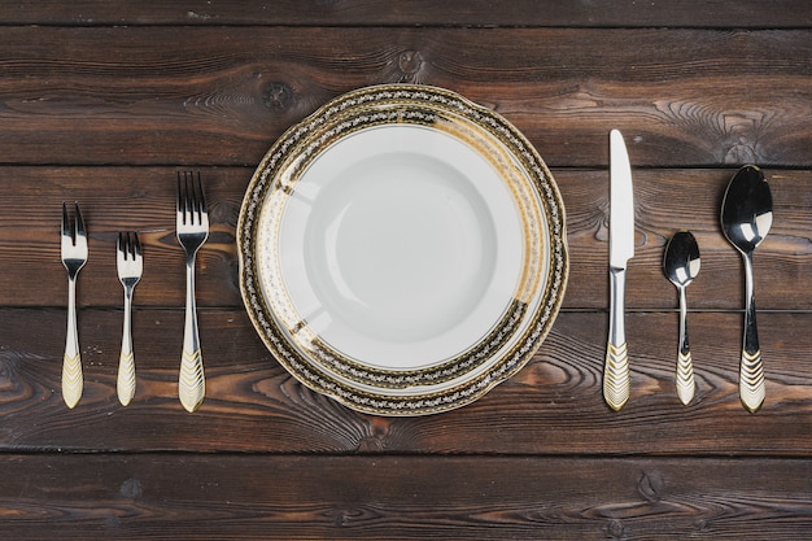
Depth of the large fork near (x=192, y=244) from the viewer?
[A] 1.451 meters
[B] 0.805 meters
B
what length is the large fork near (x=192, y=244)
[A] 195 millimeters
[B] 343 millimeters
A
